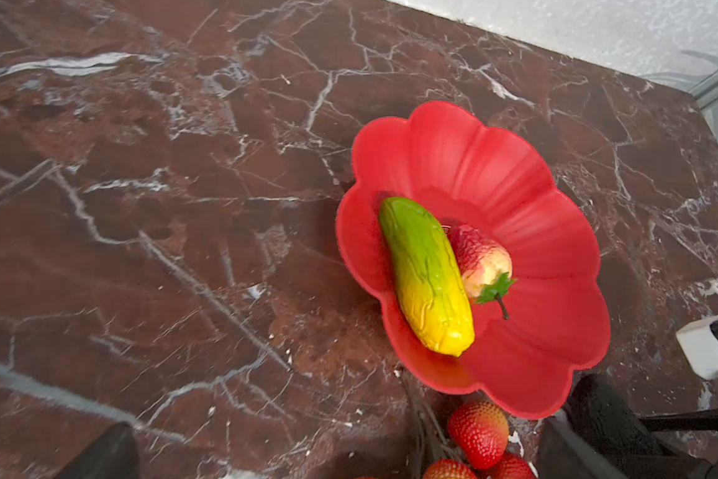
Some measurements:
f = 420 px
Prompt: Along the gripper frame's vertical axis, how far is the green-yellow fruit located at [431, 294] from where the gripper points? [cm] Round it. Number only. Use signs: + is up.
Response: -10

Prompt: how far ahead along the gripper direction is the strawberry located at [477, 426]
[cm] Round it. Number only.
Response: 13

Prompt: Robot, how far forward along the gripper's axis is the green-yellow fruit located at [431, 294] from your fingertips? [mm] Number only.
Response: 186

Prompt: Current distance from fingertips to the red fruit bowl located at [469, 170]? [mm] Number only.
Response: 361

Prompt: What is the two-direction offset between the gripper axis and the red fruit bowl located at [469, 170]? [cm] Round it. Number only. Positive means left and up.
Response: (-14, -7)

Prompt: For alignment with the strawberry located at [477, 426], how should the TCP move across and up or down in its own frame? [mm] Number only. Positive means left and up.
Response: (-98, -165)

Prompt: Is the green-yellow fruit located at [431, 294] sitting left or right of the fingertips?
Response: right

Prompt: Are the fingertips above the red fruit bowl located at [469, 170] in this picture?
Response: no

